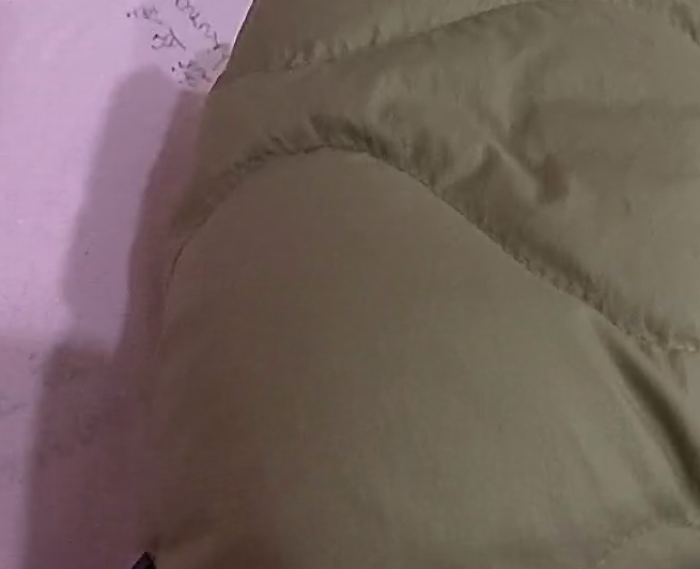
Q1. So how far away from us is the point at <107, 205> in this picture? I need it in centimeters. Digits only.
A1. 16.8

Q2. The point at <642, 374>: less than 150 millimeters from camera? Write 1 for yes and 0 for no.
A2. 1

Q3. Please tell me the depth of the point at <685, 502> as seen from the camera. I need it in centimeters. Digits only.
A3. 8.7

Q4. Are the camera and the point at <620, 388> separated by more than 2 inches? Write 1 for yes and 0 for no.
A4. 1

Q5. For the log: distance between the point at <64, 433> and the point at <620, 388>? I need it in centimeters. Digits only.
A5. 11.5

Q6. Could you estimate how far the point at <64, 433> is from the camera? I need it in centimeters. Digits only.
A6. 13.5

